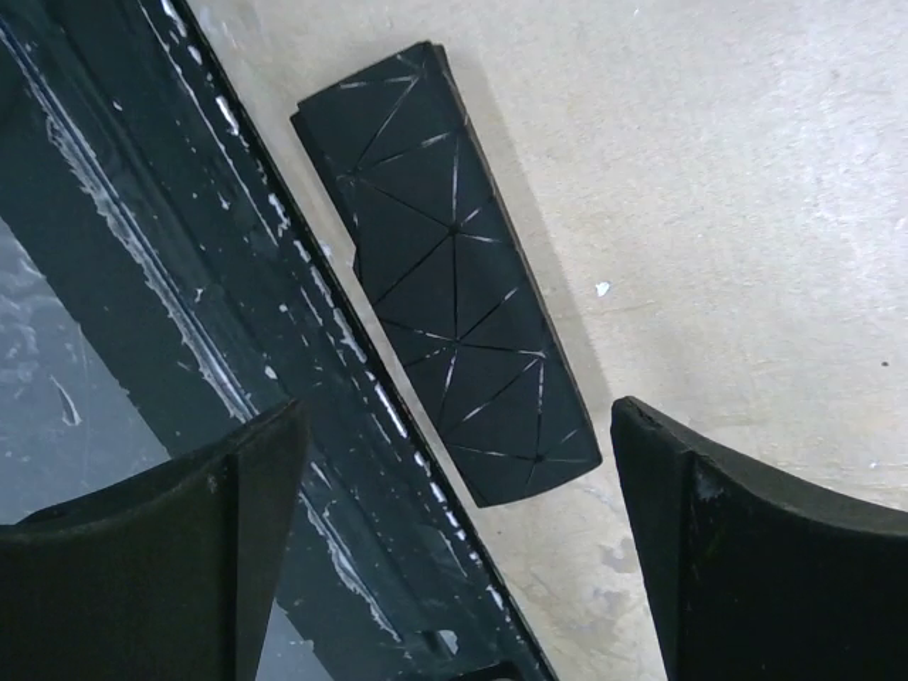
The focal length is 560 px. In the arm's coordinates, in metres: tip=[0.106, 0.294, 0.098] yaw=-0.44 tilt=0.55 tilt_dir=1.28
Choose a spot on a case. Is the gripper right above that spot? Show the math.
Case: at (447, 270)
Going straight down, the gripper lands at: (473, 344)
Error right in the picture ~ -0.008 m
Error up in the picture ~ 0.026 m
Picture right, in the arm's axes = (cos(yaw), sin(yaw)) = (cos(-0.44), sin(-0.44)) = (0.905, -0.426)
Picture up, in the arm's axes = (-sin(yaw), cos(yaw)) = (0.426, 0.905)
Move = error right * picture right + error up * picture up = -0.008 * (0.905, -0.426) + 0.026 * (0.426, 0.905) = (0.004, 0.027) m
Goal = tip + move = (0.106, 0.294) + (0.004, 0.027) = (0.110, 0.321) m
Distance to move = sqrt(0.004**2 + 0.027**2) = 0.027 m
Lined up (within 0.02 m)? 0.027 >= 0.02, so no
